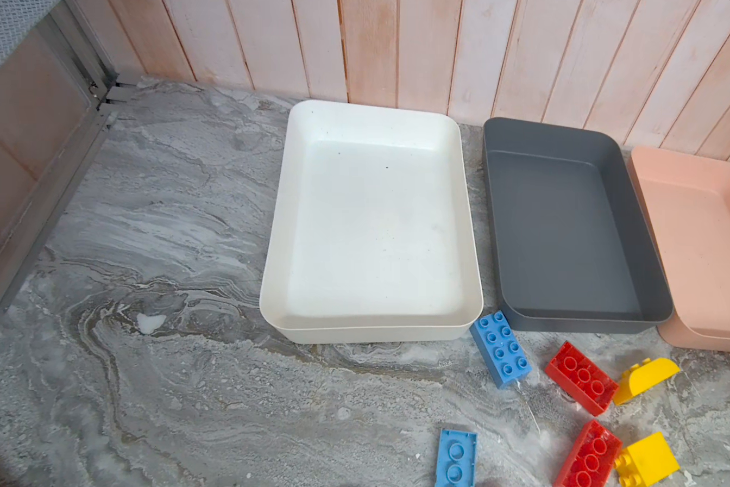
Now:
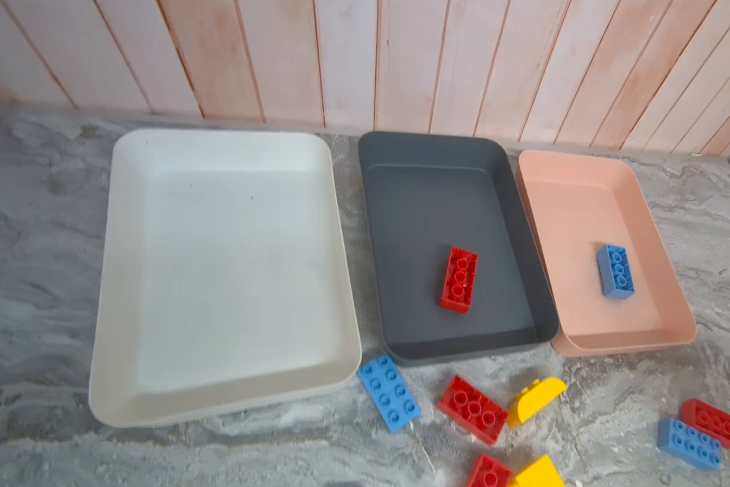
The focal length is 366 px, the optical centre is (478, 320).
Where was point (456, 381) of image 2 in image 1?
[566, 347]
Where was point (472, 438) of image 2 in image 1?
[577, 407]
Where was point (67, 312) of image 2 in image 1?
[238, 241]
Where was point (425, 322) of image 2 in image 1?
[534, 291]
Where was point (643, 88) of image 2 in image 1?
out of view
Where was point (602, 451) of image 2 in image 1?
[712, 446]
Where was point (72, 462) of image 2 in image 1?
[232, 361]
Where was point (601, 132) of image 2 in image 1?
[708, 141]
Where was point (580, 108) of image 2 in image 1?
[691, 114]
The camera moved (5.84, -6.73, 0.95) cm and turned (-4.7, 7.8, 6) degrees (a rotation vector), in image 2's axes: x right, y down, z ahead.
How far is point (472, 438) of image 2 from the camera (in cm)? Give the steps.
In image 1: (577, 407)
Lens distortion: small, but non-square pixels can throw off triangulation
Estimated depth ~ 35.9 cm
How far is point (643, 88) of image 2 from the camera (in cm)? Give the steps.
In image 1: out of view, so can't triangulate
Estimated depth ~ 56.1 cm
